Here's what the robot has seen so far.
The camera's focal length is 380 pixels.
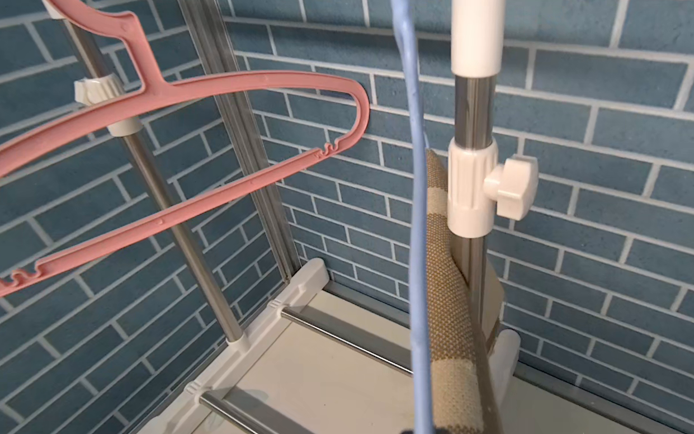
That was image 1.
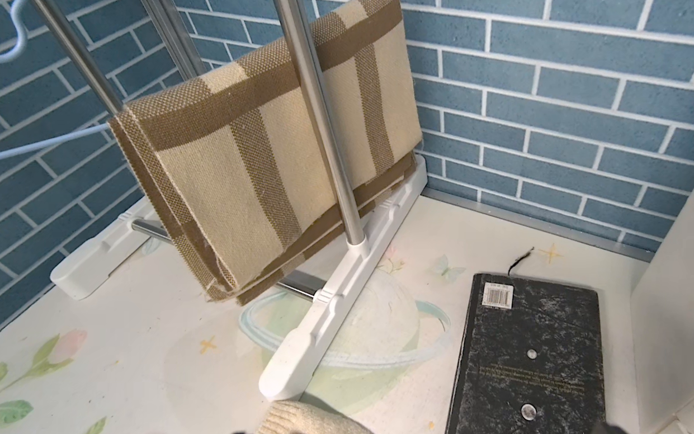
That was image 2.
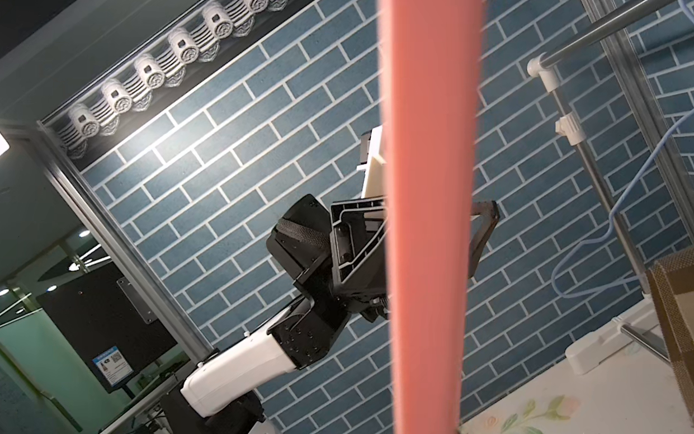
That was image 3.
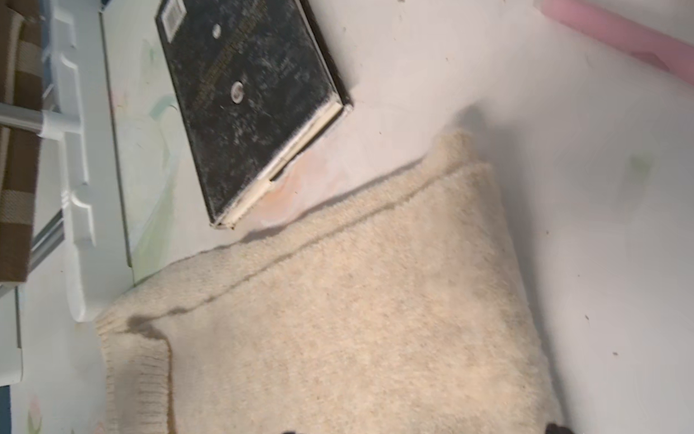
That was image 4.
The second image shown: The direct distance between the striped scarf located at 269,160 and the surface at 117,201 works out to 0.50 metres.
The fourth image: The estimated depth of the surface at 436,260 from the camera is 0.18 metres.
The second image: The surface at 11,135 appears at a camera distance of 0.62 metres.
